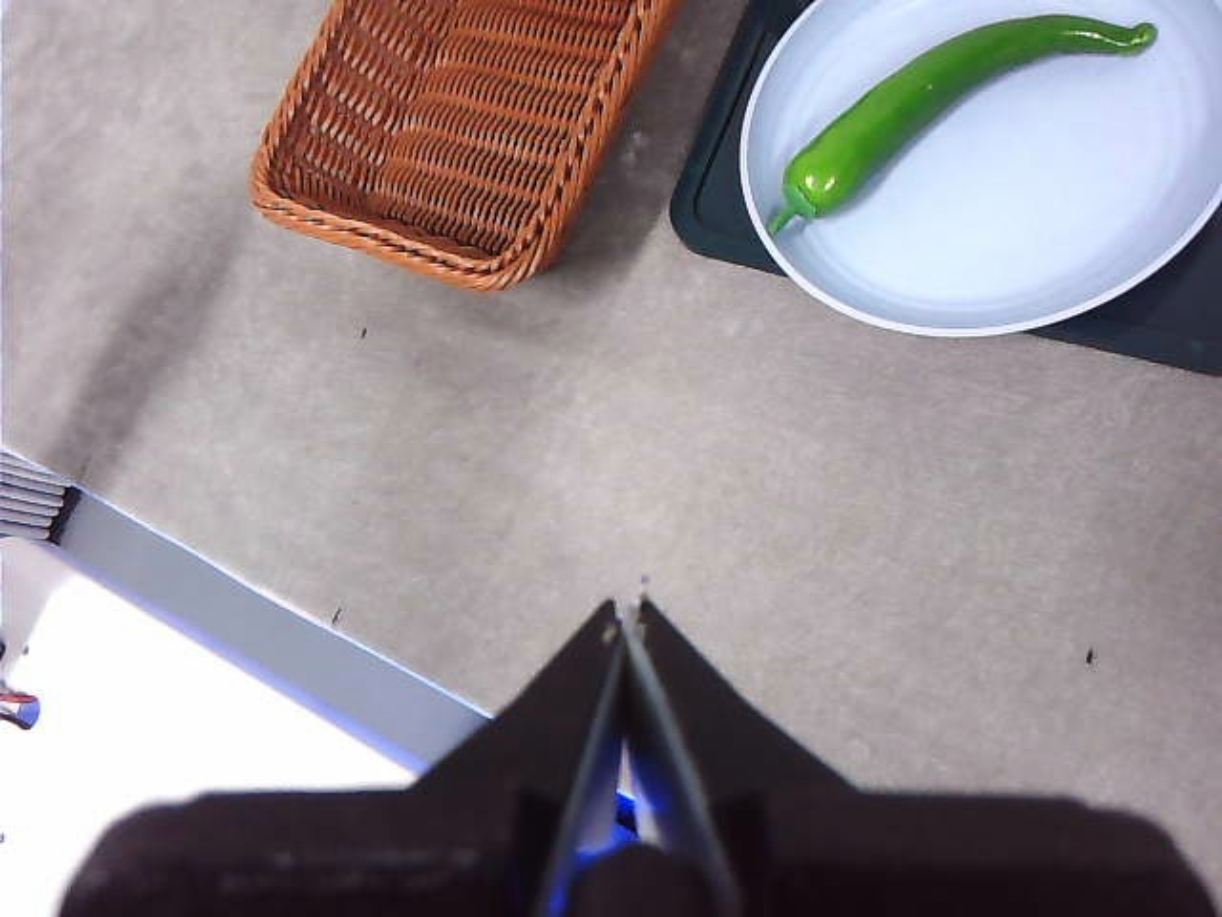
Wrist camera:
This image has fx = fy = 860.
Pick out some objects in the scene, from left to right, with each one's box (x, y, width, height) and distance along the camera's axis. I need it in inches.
1. brown wicker basket: [252, 0, 426, 290]; 19.3 in
2. black tray: [670, 0, 552, 374]; 13.6 in
3. white bowl: [741, 0, 481, 336]; 14.6 in
4. green chili pepper: [768, 15, 389, 220]; 14.8 in

